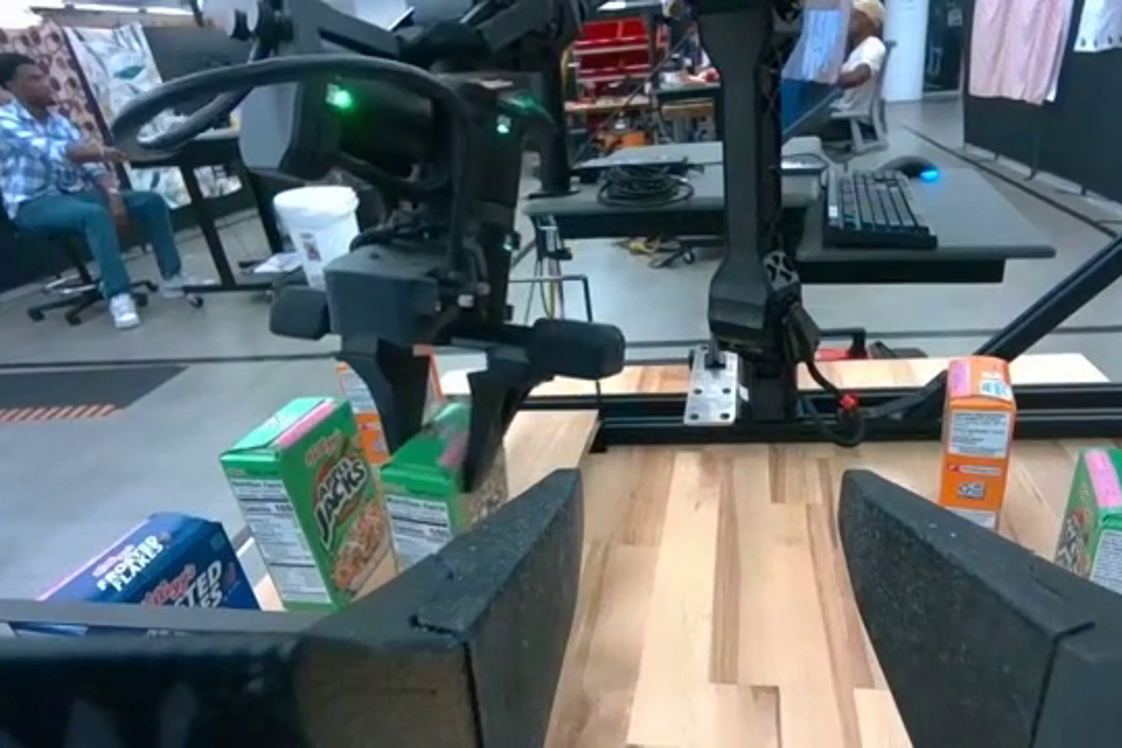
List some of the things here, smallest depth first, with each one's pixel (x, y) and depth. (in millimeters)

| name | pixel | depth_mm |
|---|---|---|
| blue cereal box | [179, 559] | 310 |
| orange cereal box | [979, 416] | 458 |
| black desk | [977, 229] | 1048 |
| black computer keyboard | [863, 208] | 1068 |
| white trash bin | [321, 223] | 3725 |
| black office chair | [77, 294] | 4066 |

